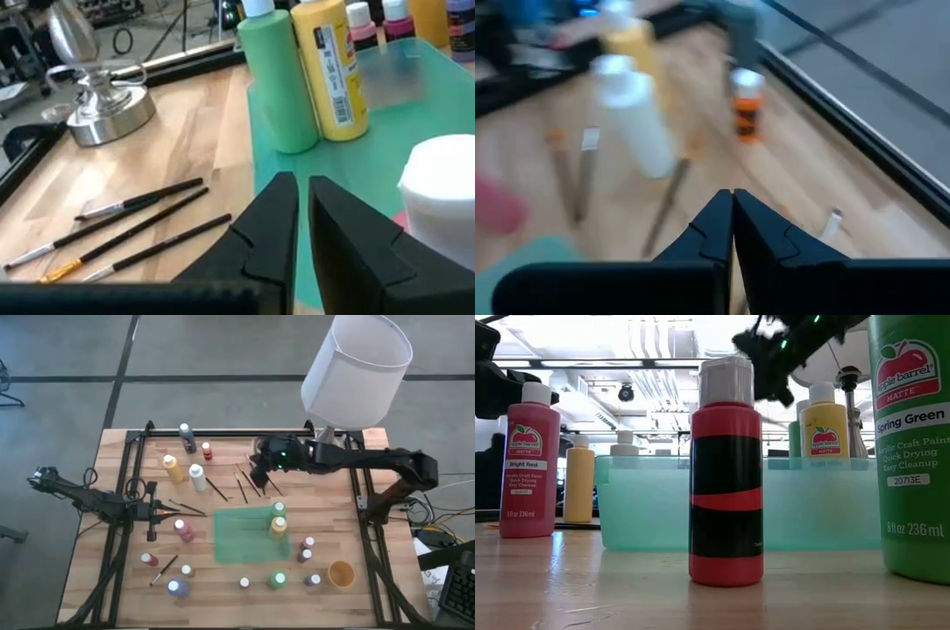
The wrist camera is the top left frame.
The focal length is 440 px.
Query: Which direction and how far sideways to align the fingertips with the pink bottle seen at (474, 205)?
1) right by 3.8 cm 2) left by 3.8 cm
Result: 1
